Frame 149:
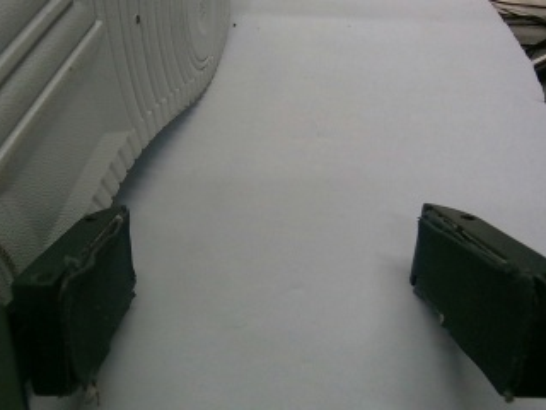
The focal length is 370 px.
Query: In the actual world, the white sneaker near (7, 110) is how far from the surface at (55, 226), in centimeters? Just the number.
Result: 3.0
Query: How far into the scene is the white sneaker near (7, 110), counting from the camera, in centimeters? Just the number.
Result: 6.5
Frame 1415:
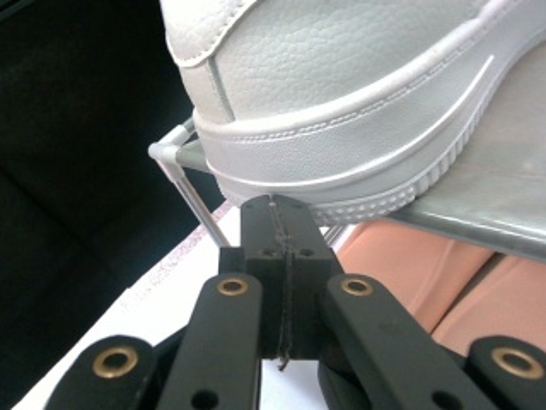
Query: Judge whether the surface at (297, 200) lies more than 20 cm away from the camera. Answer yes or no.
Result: no
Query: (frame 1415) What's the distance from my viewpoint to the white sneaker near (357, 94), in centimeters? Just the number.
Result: 9.3
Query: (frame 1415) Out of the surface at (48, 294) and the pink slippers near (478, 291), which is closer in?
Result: pink slippers near (478, 291)
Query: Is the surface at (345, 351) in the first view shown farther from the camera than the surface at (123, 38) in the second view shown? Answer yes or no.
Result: no
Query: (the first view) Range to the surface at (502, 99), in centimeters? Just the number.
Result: 15.8
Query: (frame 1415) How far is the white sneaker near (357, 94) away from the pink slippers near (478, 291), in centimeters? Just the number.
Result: 21.3
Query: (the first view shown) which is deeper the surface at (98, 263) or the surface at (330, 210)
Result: surface at (330, 210)
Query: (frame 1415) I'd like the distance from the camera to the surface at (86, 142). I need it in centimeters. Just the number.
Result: 102.8
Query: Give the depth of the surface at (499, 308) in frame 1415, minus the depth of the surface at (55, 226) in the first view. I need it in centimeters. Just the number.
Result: 15.6
